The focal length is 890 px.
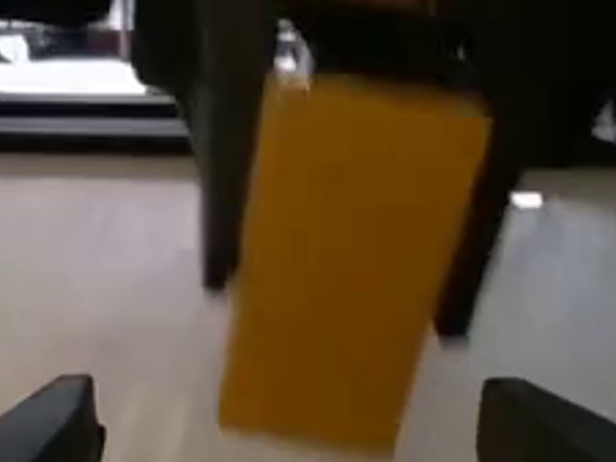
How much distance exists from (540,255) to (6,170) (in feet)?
1.119

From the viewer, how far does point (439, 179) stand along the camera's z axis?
0.413 feet

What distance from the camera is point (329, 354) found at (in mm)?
138

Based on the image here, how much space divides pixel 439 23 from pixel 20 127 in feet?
1.584

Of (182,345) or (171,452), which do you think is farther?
(182,345)

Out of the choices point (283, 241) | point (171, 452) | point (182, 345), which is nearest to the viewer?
point (283, 241)

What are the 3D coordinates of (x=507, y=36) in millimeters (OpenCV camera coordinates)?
(33, -33, 159)

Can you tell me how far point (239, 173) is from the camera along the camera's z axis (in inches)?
5.58

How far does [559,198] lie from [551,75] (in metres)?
0.413

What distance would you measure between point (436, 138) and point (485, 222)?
2.3 cm

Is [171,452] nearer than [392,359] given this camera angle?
No

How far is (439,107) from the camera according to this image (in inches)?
4.82

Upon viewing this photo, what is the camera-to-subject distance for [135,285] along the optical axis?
467 mm

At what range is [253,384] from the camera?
140 millimetres

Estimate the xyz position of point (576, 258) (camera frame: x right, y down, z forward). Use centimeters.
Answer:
(14.1, 1.5, 49.8)

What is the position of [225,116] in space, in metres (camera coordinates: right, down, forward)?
(-0.014, -0.019, 0.145)

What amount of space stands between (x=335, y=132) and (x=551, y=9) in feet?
0.193

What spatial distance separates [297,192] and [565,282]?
0.375 meters

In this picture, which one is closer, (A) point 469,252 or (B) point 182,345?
(A) point 469,252

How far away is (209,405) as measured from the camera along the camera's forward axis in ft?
1.278

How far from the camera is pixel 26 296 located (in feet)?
1.502

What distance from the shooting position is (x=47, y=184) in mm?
565

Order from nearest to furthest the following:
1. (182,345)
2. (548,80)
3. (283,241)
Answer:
(283,241) → (548,80) → (182,345)
